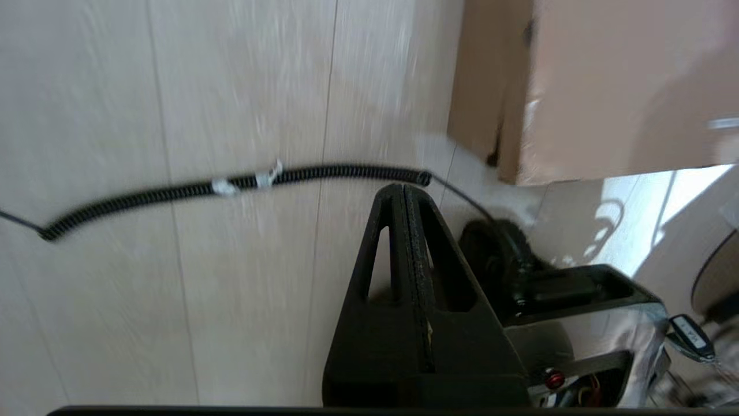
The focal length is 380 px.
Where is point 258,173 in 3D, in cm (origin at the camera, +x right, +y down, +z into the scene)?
(-15.8, -5.6, 53.2)

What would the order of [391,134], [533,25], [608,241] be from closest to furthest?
[533,25] < [391,134] < [608,241]

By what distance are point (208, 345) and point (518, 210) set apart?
24.60 inches

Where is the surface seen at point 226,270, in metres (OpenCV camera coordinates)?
(-0.235, 0.093, 0.609)

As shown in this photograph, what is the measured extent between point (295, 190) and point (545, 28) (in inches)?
14.98

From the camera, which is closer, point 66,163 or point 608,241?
point 66,163

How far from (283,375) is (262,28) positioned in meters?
0.63

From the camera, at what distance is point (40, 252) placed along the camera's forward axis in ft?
1.72

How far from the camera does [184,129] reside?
487mm

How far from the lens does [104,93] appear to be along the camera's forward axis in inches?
17.53

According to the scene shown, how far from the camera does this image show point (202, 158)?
511mm

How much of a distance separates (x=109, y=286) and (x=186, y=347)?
0.17 meters

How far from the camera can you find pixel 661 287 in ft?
3.09

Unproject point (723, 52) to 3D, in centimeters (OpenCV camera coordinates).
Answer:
(40.9, -18.6, 42.9)

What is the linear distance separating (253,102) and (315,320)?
0.41 m

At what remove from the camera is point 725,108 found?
1.506ft

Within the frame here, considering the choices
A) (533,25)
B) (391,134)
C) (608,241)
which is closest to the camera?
(533,25)

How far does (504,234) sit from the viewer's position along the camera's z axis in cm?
57.0

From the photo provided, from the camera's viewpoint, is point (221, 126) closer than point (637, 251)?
Yes

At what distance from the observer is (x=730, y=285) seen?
2.982 ft

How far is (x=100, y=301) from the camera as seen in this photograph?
1.920ft

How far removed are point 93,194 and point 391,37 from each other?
45.2cm
